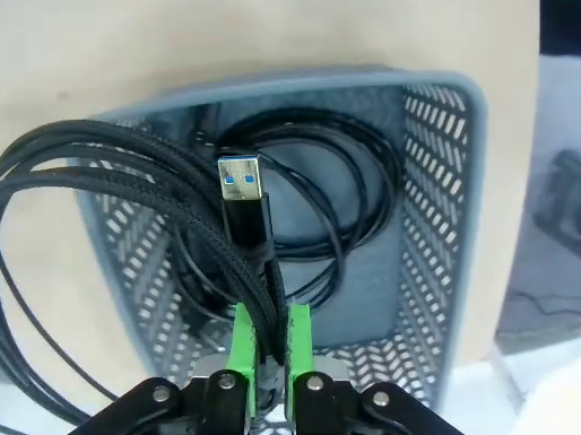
Estimate how far from the lens the spot at pixel (179, 254) is.
Answer: 317 mm.
How far back from the lens is the spot at pixel (423, 87)?
Answer: 259 mm.
Less than 200 mm between the lens and the spot at pixel (277, 135)?
Answer: No.
Would you say the spot at pixel (451, 64) sits under 690 mm away from the camera?
Answer: Yes.
Of the spot at pixel (504, 251) and the spot at pixel (185, 0), which has the smaller depth?
Answer: The spot at pixel (185, 0).
Taking 220 mm as the threshold, is the spot at pixel (421, 359) beyond it from the camera?
Answer: Yes.
